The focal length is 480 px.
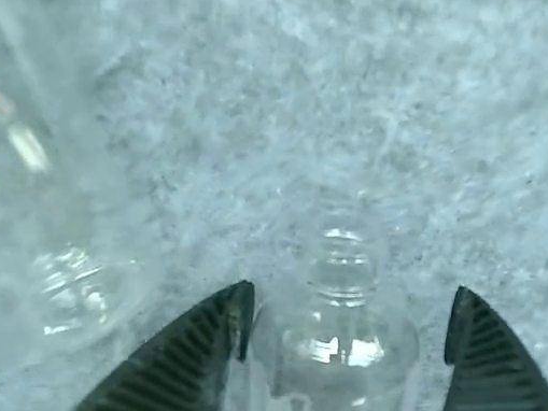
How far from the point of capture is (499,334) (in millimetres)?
100

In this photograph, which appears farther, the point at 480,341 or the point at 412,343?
the point at 412,343

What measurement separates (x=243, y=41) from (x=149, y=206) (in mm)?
48

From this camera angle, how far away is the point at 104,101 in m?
0.117

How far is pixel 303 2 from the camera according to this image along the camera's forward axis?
0.109m

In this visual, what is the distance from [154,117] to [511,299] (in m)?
0.108

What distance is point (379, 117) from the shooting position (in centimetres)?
11.7

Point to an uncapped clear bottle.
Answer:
(337, 340)

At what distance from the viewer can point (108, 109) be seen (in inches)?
4.64

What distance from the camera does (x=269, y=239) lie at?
0.129 metres

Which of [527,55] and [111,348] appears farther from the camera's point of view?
[111,348]

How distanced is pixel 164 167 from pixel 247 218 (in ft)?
0.081

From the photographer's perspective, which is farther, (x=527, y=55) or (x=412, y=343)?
(x=412, y=343)

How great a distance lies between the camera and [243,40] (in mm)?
112

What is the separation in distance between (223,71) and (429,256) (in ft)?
0.235

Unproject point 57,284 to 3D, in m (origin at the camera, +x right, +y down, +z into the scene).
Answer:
(-0.059, 0.021, 0.135)

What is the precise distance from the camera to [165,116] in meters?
0.118

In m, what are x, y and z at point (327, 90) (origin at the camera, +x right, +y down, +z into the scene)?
(0.013, -0.027, 0.115)
